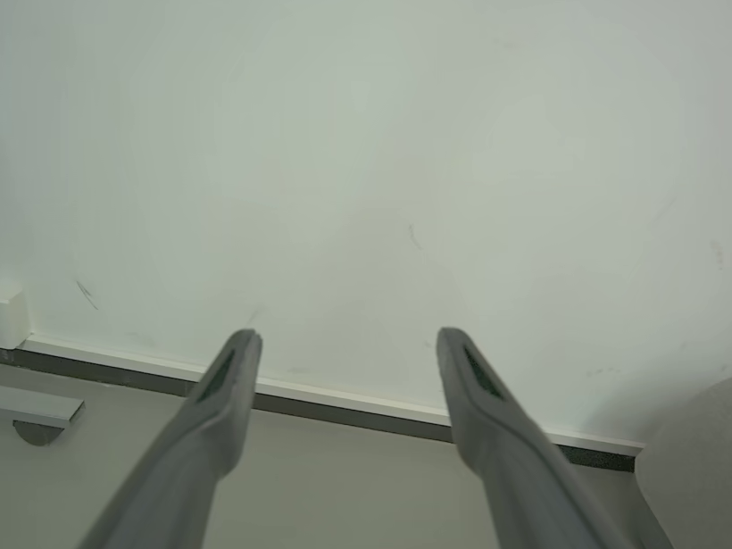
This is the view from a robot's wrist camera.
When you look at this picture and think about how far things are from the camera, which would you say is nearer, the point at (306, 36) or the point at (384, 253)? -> point at (306, 36)
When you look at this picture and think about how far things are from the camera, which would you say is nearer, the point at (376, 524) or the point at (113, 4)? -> point at (113, 4)
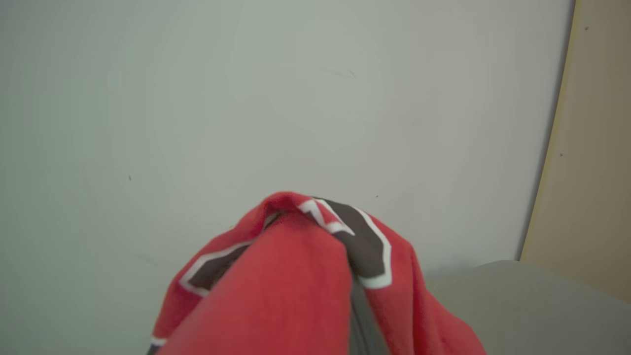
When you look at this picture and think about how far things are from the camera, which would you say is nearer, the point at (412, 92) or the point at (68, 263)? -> point at (68, 263)
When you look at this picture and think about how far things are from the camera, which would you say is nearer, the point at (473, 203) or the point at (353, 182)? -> point at (353, 182)
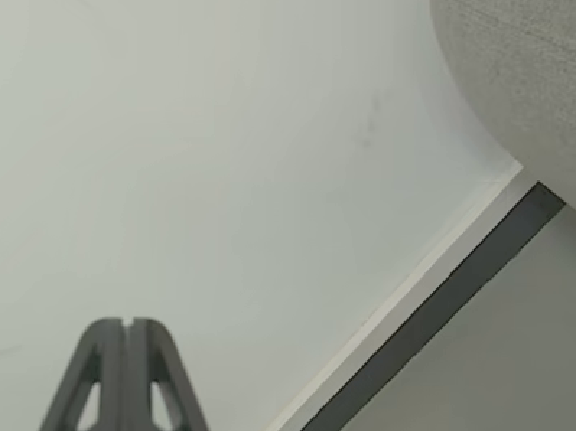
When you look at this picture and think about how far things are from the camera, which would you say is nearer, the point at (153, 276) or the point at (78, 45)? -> point at (78, 45)
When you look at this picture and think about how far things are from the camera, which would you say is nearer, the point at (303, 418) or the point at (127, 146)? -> point at (127, 146)
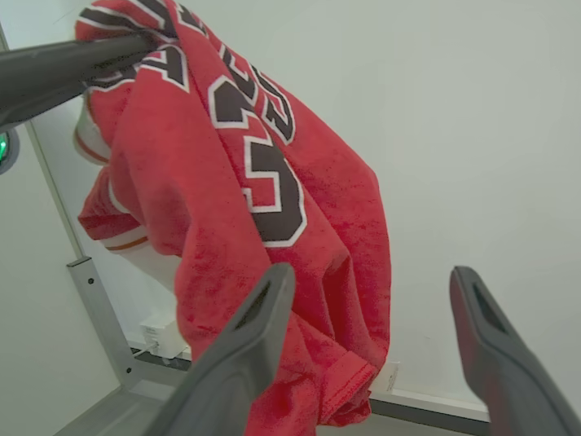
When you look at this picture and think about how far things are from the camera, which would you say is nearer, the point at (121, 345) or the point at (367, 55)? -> point at (367, 55)
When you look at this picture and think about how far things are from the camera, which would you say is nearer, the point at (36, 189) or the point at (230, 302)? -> point at (230, 302)
